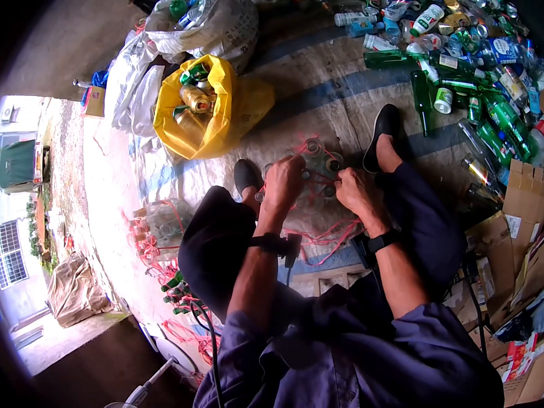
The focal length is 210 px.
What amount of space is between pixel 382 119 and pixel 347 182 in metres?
0.37

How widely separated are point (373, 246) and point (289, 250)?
0.16m

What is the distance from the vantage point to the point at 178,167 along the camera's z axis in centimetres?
92.0

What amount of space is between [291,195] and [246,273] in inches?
7.00

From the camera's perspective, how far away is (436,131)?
1.880ft

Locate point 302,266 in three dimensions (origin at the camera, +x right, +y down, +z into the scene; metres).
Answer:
(0.116, 0.246, 0.796)

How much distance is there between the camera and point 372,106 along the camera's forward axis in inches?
25.04

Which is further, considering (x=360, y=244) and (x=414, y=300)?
(x=360, y=244)

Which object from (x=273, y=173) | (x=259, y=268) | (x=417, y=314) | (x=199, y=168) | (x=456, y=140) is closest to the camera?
(x=417, y=314)

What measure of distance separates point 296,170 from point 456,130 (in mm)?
680

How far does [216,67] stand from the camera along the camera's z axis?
0.57 meters

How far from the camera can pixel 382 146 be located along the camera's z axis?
1.862ft

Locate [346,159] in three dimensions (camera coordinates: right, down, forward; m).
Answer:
(0.267, -0.164, 0.715)

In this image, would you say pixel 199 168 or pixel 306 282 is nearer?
pixel 306 282

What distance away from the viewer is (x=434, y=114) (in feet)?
1.79

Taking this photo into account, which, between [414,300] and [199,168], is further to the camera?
[199,168]

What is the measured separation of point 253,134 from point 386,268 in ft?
2.21

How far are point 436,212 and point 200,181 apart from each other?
868mm

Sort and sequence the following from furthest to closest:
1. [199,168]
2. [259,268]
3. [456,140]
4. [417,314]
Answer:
[199,168] → [456,140] → [259,268] → [417,314]

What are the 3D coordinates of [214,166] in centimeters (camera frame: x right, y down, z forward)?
(-24.7, -16.0, 86.4)

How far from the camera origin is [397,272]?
28.9cm

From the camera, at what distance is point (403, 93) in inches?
23.16

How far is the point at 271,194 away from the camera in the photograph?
426 mm
